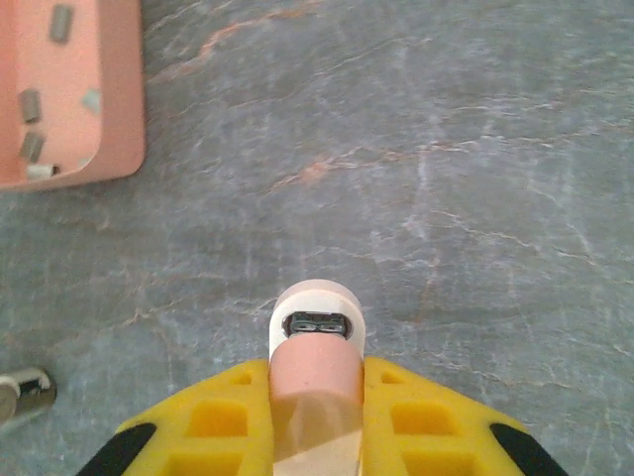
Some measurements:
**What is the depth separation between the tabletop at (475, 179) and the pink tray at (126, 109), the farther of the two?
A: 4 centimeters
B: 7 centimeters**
A

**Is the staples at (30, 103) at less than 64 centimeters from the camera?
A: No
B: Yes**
B

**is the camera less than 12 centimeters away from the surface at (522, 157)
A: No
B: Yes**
A

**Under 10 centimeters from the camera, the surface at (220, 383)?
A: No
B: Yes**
B

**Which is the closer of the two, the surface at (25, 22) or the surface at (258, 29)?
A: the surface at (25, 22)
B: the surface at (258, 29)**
B

